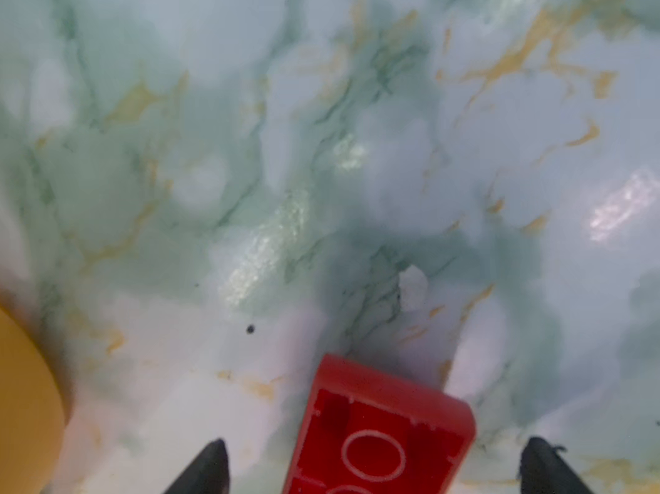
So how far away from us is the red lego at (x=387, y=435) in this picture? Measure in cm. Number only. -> 8
